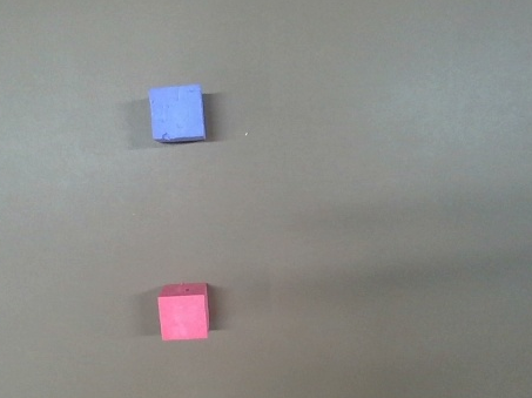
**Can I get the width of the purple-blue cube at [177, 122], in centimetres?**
roughly 5.9 centimetres

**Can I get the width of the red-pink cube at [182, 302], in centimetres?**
roughly 6.3 centimetres

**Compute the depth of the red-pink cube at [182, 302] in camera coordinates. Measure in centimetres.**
roughly 58.0 centimetres

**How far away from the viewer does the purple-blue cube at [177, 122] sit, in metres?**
roughly 0.538 metres

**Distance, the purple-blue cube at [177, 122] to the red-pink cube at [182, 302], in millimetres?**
roughly 220 millimetres

